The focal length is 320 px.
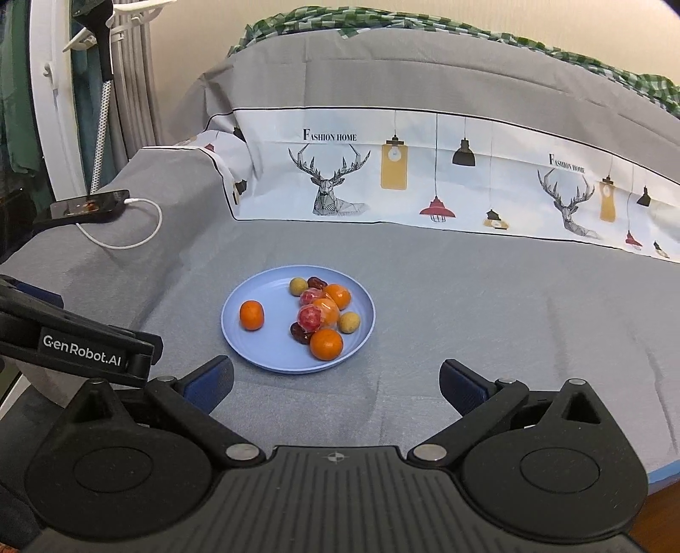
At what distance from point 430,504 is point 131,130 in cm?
108.4

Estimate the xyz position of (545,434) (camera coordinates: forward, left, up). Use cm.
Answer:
(5.5, -4.7, -3.4)

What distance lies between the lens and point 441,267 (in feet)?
1.68

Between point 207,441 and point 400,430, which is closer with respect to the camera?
point 207,441

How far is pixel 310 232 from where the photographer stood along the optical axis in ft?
1.99

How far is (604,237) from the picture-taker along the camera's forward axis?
23.28 inches

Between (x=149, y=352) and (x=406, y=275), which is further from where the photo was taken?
(x=406, y=275)

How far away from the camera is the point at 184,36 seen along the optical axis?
2.359 feet

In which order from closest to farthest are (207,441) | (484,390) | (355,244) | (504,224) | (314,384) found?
(207,441) < (484,390) < (314,384) < (355,244) < (504,224)

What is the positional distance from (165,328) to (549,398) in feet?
1.46

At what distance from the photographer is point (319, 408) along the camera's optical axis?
313 mm

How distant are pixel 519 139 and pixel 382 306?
555 millimetres

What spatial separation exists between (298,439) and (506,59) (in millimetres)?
865

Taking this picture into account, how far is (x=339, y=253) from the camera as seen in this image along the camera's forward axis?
1.793 ft

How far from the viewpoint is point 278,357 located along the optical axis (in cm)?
36.3

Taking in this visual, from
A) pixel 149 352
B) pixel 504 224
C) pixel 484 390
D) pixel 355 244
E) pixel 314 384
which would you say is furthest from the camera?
pixel 504 224

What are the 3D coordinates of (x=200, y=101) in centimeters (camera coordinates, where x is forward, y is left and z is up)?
(70.1, 37.1, 49.8)

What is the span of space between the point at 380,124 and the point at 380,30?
0.849ft

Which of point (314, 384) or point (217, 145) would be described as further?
point (217, 145)

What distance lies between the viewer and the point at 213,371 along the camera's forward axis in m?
0.11

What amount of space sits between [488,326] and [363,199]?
1.339 ft

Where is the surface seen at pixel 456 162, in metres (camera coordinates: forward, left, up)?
(0.659, -0.274, 0.282)

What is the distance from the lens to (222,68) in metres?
0.64
